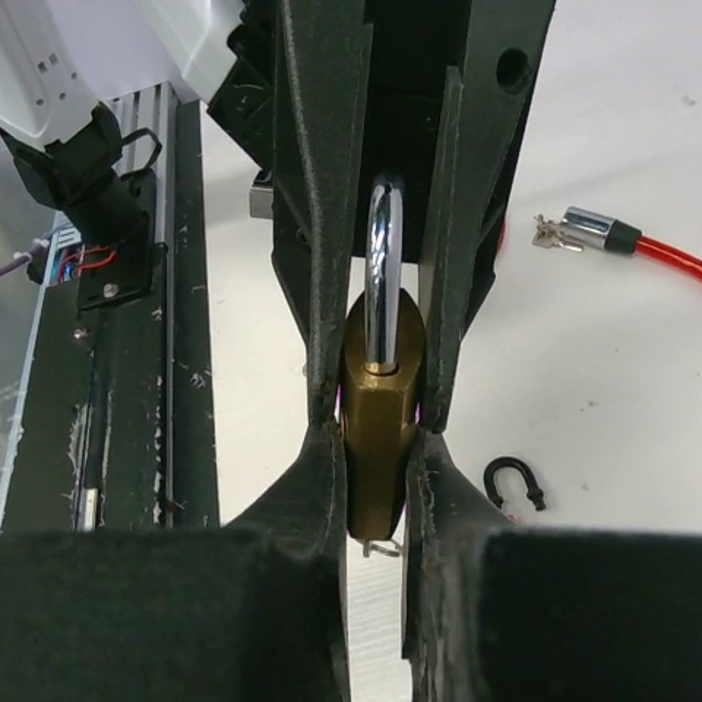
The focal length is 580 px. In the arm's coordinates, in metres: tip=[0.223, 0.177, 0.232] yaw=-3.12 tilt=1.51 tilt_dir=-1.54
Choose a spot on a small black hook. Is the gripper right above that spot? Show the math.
Small black hook: at (506, 461)
Where the gripper would land: (381, 429)
Offset right in the image ≈ 0.041 m
Offset up in the image ≈ 0.094 m, after correcting for the viewing angle (in raw pixels, the point is below the landing spot)
Image right, in the arm's axes = (cos(yaw), sin(yaw)) = (cos(-3.12), sin(-3.12)) = (-1.000, -0.022)
Image up, in the arm's axes = (-sin(yaw), cos(yaw)) = (0.022, -1.000)
Move = offset right × image right + offset up × image up = 0.041 × (-1.000, -0.022) + 0.094 × (0.022, -1.000) = (-0.039, -0.095) m
Target = tip + move = (0.223, 0.177) + (-0.039, -0.095) = (0.184, 0.082) m
Length of the move = √((-0.039)² + (-0.095)²) = 0.103 m
Lined up (within 0.02 m)? 0.103 ≥ 0.02, so no
